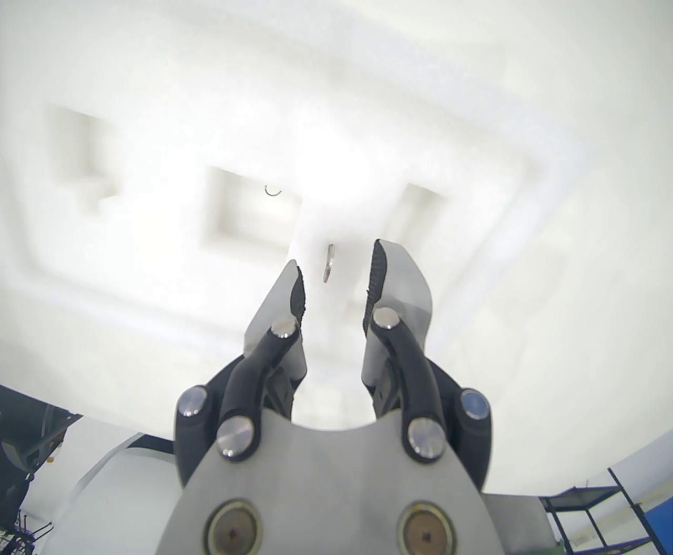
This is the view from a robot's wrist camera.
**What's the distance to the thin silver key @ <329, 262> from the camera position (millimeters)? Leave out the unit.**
144

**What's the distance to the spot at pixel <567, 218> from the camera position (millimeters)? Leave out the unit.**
155

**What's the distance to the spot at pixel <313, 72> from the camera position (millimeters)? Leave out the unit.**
97

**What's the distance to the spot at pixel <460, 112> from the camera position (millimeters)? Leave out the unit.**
101

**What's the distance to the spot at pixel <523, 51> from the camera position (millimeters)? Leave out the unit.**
114

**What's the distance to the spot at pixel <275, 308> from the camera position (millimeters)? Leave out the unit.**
97

